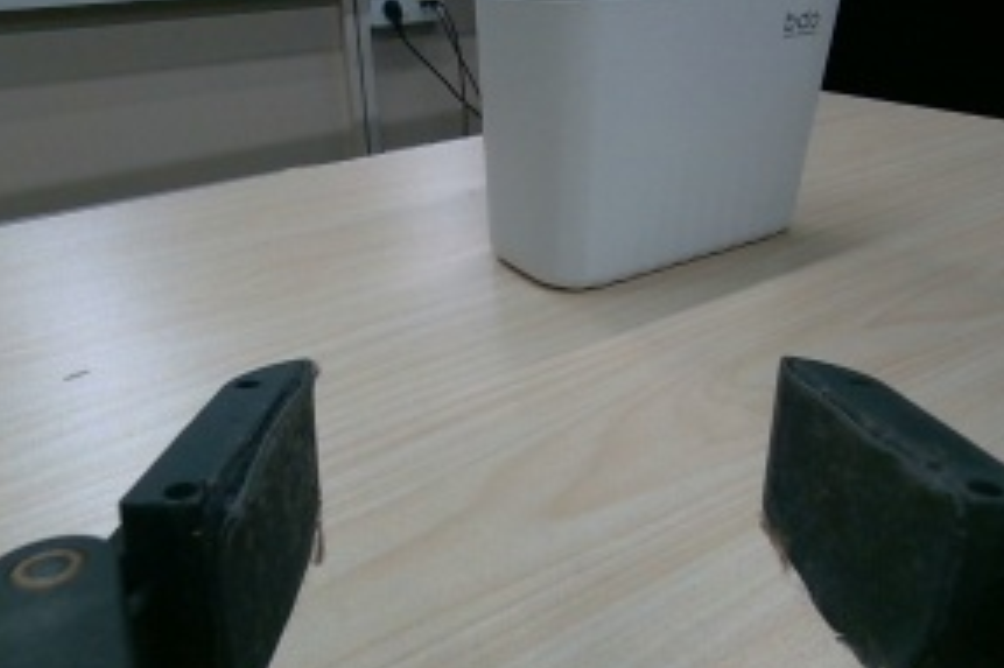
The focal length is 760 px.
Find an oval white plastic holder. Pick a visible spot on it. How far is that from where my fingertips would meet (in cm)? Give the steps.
Where the fingertips would meet: pixel (547, 403), depth: about 11.4 cm
Oval white plastic holder: pixel (648, 64), depth: about 26.8 cm
Forward = object depth - fingertip depth = 26.8 - 11.4 = 15.4 cm
Right of the fingertips: about 4.9 cm
Down from the fingertips: about -11.0 cm
Total distance = sqrt(forward^2 + right^2 + down^2) = sqrt(15.4^2 + 4.9^2 + (-11.0)^2) = 19.5 cm
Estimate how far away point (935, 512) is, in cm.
6.8
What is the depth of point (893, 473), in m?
0.074
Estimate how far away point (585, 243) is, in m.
0.294
